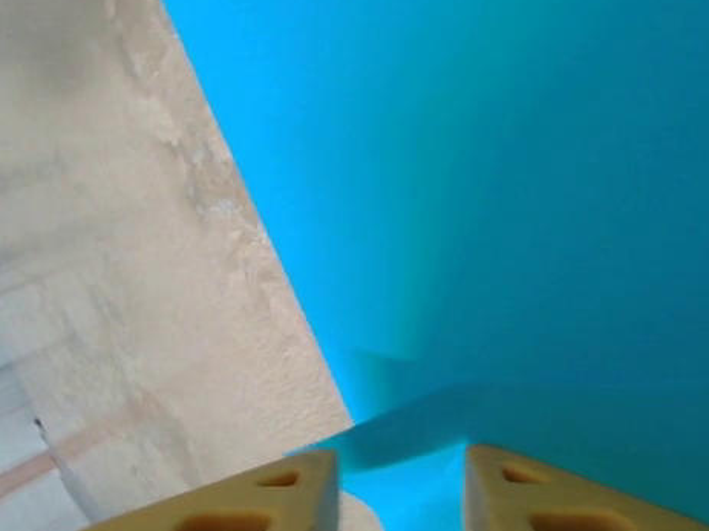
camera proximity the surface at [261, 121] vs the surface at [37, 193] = The surface at [261, 121].
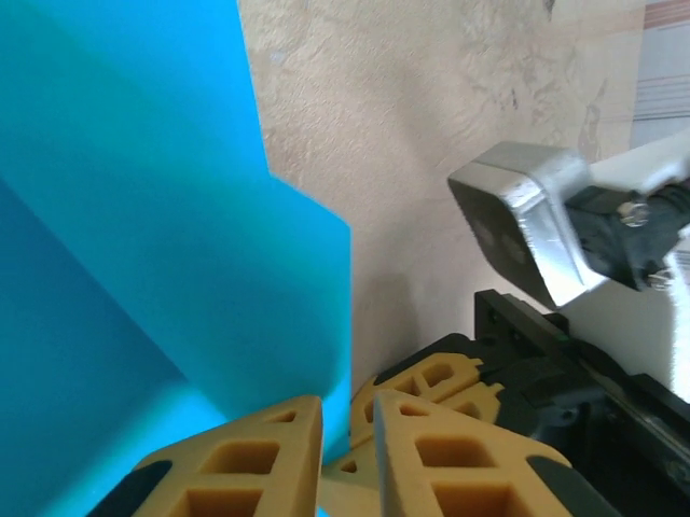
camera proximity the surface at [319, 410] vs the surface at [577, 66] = The surface at [319, 410].
